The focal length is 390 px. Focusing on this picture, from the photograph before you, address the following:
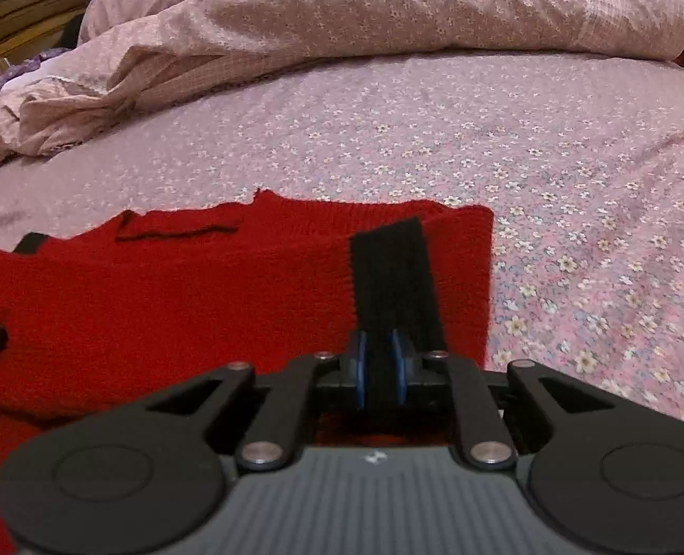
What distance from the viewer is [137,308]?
0.21 m

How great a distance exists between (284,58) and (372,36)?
0.453 ft

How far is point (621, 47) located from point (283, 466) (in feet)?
2.34

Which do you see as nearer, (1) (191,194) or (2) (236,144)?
(1) (191,194)

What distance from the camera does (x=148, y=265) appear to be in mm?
231

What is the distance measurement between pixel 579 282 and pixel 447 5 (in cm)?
46.5

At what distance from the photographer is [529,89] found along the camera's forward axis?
0.38m

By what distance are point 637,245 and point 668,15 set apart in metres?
0.58

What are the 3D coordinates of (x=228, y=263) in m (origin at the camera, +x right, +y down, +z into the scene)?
(-0.064, -0.007, 0.217)

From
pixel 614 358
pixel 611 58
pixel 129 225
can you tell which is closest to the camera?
pixel 614 358

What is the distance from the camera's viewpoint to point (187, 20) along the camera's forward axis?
0.48 meters

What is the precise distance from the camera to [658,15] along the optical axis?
37.5cm

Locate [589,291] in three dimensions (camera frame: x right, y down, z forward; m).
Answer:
(0.133, 0.010, 0.182)

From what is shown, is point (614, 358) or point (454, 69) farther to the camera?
point (454, 69)

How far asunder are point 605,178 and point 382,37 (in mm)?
398

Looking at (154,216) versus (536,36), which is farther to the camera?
(536,36)

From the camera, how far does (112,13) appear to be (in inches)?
33.34

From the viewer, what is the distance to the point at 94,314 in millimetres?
206

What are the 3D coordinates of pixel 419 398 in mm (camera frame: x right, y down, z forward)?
(19, 30, 93)

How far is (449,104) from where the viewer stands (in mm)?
376

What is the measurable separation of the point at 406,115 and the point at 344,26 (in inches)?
9.10

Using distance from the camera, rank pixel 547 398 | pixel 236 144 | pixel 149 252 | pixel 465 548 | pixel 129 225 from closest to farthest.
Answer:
pixel 465 548
pixel 547 398
pixel 149 252
pixel 129 225
pixel 236 144

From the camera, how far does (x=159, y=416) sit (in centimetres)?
6.6
